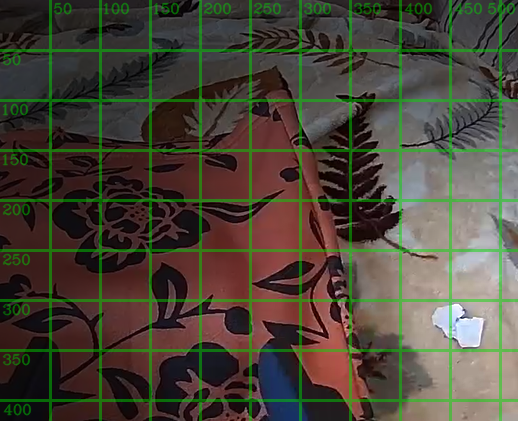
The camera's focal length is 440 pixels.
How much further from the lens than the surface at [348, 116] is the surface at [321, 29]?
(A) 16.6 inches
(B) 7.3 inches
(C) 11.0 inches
B
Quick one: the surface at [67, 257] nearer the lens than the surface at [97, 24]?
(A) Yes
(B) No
A
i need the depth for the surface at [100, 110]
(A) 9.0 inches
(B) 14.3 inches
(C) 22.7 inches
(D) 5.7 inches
B
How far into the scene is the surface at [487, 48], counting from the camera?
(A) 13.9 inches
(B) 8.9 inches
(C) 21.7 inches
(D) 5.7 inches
C
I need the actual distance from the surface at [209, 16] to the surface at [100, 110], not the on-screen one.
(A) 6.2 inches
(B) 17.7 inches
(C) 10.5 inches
C
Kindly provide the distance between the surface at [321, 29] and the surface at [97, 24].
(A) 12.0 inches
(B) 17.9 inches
A
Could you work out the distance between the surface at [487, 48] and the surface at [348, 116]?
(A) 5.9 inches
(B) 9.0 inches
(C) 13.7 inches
C
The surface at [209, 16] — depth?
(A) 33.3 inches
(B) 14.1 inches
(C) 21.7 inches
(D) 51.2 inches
C
